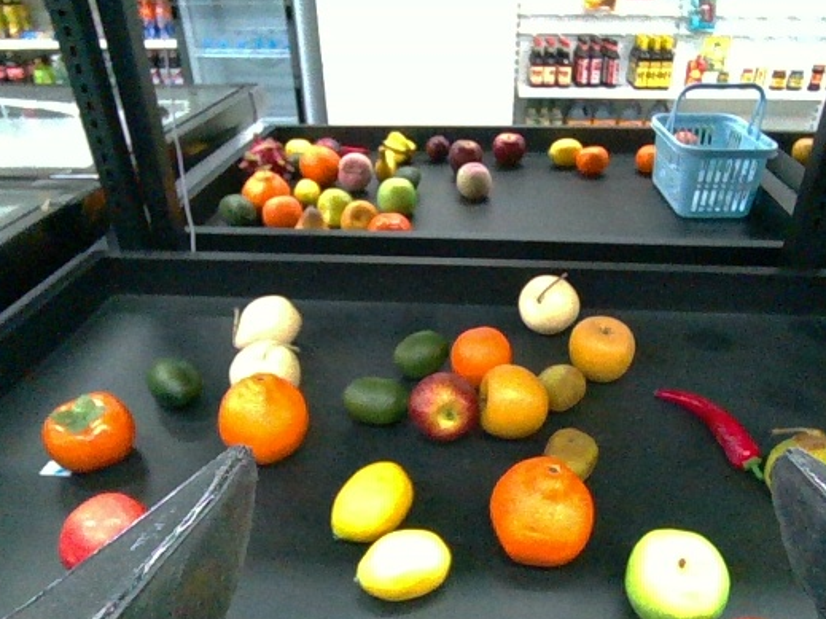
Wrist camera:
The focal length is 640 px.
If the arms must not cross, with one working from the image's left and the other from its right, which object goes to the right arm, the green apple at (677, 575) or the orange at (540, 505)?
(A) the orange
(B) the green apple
(B) the green apple

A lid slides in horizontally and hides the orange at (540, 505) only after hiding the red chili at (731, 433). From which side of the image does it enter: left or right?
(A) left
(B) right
(B) right

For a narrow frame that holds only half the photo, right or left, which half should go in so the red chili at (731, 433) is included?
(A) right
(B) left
(A) right

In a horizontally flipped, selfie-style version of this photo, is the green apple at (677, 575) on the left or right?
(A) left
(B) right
(A) left

